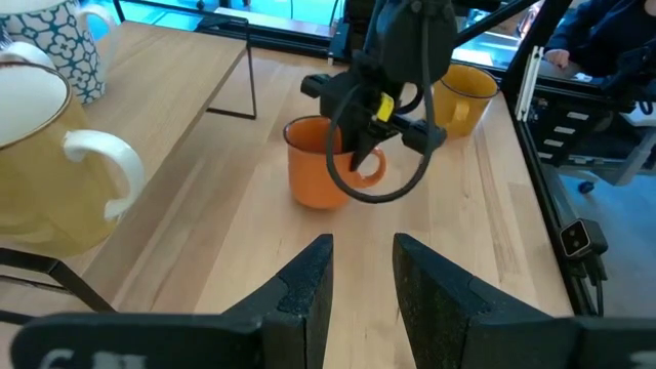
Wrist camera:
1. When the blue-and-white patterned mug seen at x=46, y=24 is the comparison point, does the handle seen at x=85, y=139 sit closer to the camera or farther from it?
Closer
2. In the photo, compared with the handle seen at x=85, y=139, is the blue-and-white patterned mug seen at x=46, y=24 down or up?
Up
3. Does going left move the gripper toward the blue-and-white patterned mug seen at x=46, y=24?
Yes
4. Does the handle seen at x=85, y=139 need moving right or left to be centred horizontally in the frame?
Right
